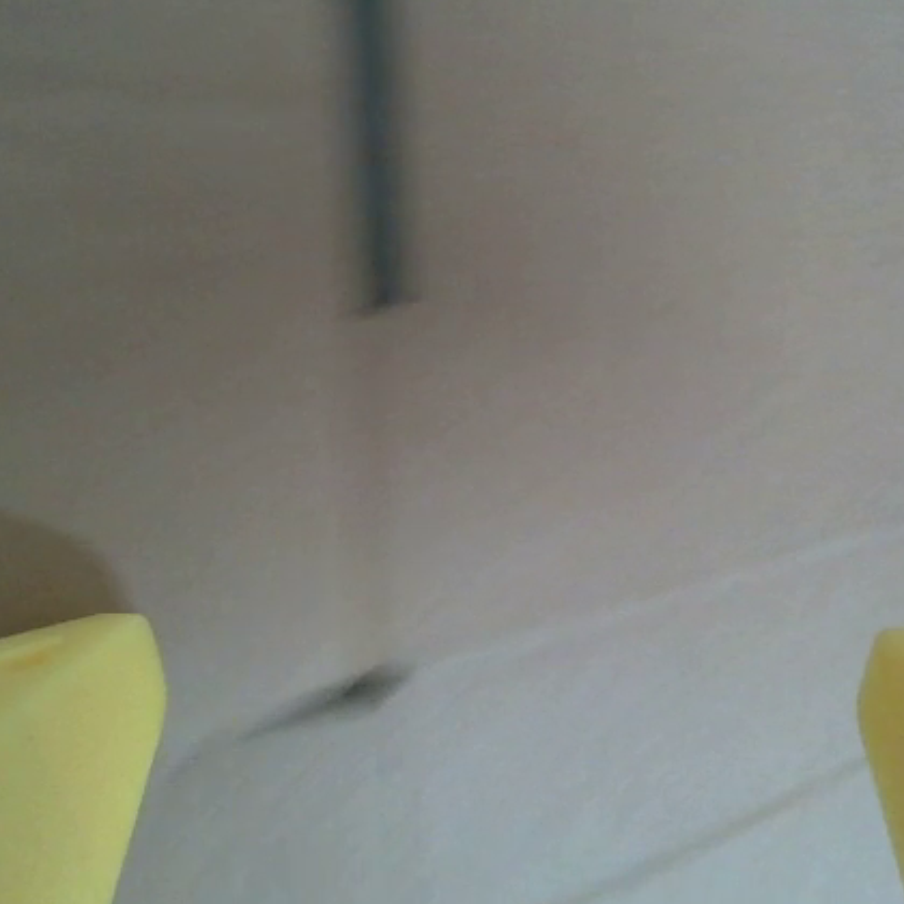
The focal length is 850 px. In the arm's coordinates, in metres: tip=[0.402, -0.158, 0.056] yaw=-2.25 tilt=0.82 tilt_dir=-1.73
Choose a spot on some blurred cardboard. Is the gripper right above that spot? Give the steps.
Blurred cardboard: pixel (681, 278)
Where the gripper would land: (308, 562)
Error right in the picture ≈ 0.089 m
Error up in the picture ≈ 0.043 m
Picture right, in the arm's axes = (cos(yaw), sin(yaw)) = (cos(-2.25), sin(-2.25)) = (-0.628, -0.778)
Picture up, in the arm's axes = (-sin(yaw), cos(yaw)) = (0.778, -0.628)
Move = error right × picture right + error up × picture up = 0.089 × (-0.628, -0.778) + 0.043 × (0.778, -0.628) = (-0.022, -0.096) m
New position = tip + move = (0.402, -0.158) + (-0.022, -0.096) = (0.380, -0.254) m
Length of the move = √((-0.022)² + (-0.096)²) = 0.098 m
Lined up (within 0.02 m)? 0.098 ≥ 0.02, so no
